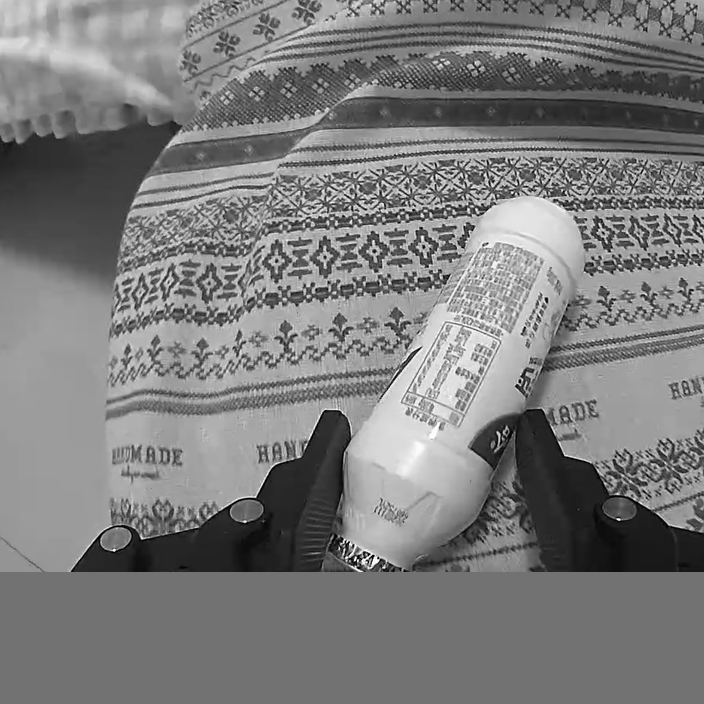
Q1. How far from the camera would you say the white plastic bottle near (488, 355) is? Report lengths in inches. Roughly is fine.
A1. About 4 in.

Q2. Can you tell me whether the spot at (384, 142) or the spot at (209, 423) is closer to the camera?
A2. The spot at (209, 423).

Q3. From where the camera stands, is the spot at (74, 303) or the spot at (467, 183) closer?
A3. The spot at (467, 183).

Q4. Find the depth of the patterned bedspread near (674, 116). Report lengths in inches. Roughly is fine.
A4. About 7 in.

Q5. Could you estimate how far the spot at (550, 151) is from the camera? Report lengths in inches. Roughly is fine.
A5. About 7 in.

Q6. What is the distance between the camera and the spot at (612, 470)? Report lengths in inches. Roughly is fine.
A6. About 4 in.

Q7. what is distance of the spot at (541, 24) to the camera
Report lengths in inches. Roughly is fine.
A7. About 6 in.

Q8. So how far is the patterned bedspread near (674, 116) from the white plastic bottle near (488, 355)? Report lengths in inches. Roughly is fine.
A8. About 7 in.

